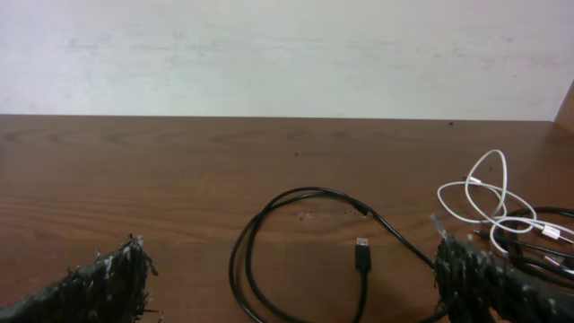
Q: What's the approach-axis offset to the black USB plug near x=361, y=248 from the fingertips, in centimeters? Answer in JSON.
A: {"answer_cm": 17.1}
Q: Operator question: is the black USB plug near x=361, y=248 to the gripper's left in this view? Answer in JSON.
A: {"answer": false}
